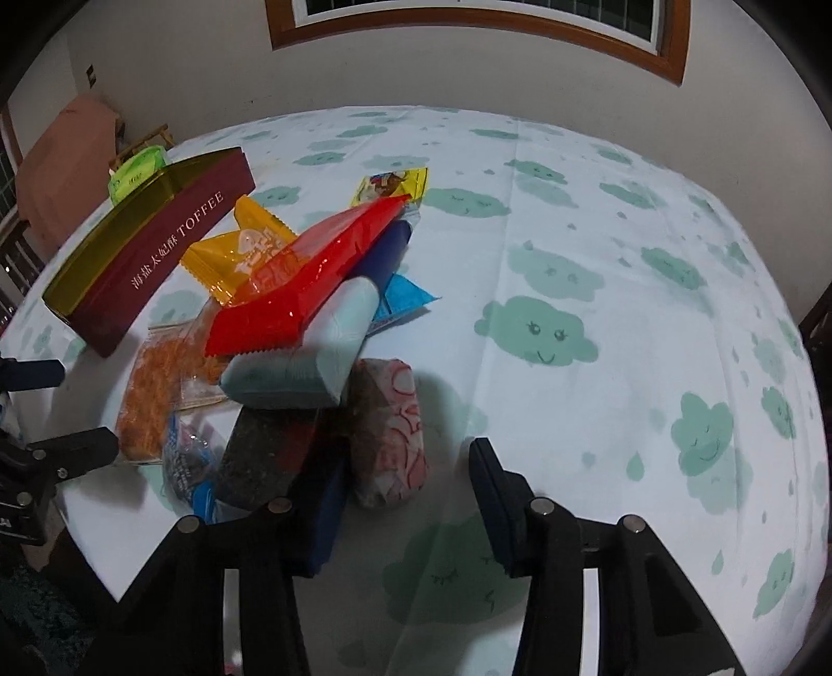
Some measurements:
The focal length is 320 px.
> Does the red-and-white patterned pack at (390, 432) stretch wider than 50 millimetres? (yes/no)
No
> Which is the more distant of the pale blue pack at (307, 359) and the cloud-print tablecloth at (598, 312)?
cloud-print tablecloth
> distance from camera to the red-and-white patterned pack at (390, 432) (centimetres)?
11
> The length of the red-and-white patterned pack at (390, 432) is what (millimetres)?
51
